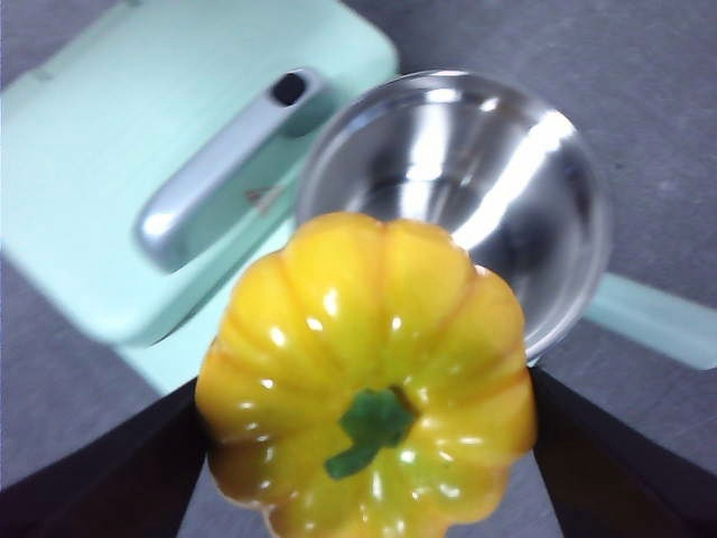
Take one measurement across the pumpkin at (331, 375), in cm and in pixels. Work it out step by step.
Physical size ≈ 7.2 cm
Opposite edges: (199, 375), (528, 375)
Size in the image = 528 − 199 = 329 px
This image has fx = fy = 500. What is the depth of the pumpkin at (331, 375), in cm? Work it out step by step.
Depth = focal length × physical size / size in the image = 500 × 7.2 / 329 = 10.9 cm
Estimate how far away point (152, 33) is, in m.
0.323
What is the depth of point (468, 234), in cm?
30.4
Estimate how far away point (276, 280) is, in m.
0.110
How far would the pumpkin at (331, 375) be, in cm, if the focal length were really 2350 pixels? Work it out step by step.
Depth = focal length × physical size / size in the image = 2350 × 7.2 / 329 = 51.4 cm
